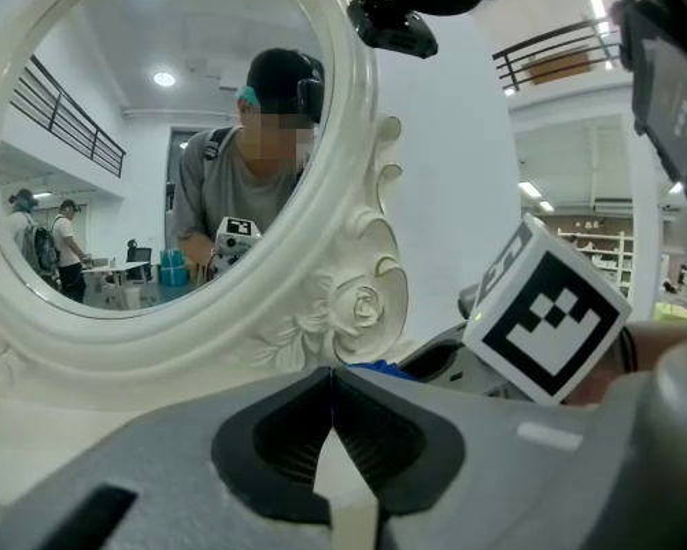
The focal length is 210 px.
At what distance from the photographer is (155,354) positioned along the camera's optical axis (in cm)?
13.0

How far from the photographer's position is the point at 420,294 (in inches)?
13.79

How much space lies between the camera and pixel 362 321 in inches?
8.65

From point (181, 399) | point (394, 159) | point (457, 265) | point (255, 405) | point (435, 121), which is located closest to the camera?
point (255, 405)

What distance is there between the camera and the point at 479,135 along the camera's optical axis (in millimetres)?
412

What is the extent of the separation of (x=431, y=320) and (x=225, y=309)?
351 millimetres

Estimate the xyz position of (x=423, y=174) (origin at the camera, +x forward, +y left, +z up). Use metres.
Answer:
(0.311, -0.132, 0.163)

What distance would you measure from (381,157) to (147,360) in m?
0.31

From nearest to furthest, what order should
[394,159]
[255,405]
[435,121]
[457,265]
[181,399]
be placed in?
[255,405] < [181,399] < [394,159] < [435,121] < [457,265]

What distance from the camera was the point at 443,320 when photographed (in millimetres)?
403

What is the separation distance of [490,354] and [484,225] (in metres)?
0.49

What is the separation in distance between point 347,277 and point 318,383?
0.14 m

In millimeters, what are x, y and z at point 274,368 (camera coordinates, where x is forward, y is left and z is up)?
(201, 71, -99)

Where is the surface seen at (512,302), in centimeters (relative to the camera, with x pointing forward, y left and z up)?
(8.2, -7.7, -1.3)

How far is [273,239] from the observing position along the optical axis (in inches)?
6.72

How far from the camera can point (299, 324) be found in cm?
20.7

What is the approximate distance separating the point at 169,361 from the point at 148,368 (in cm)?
2.1

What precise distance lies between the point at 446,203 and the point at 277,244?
12.83 inches

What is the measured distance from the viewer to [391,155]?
0.23 metres

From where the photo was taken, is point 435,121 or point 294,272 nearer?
point 294,272

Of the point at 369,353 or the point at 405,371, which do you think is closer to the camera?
the point at 405,371

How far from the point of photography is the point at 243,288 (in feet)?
0.53

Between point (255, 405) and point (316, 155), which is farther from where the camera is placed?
point (316, 155)
